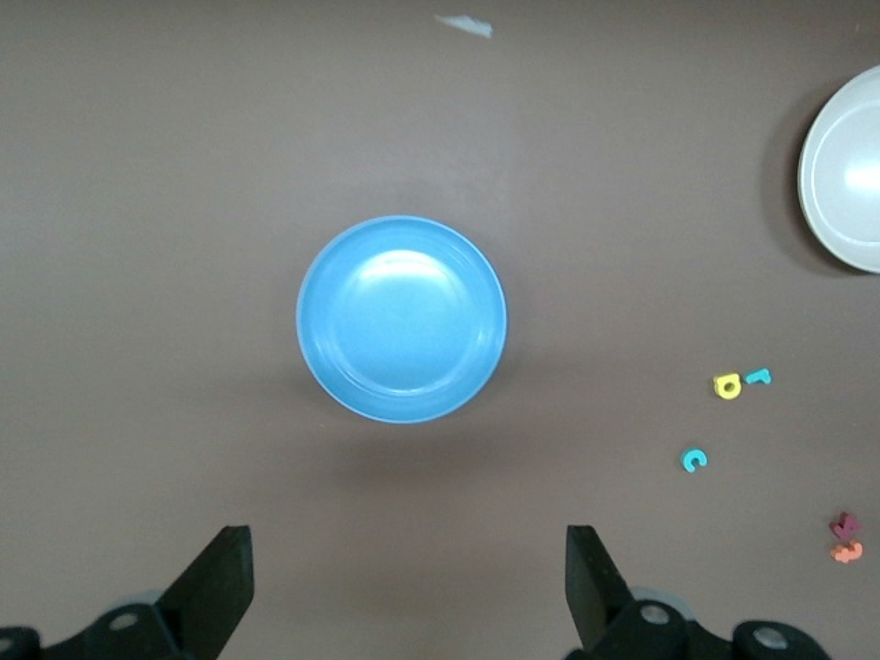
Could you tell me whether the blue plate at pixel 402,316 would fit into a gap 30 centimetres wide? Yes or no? yes
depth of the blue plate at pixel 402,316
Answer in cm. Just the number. 52.3
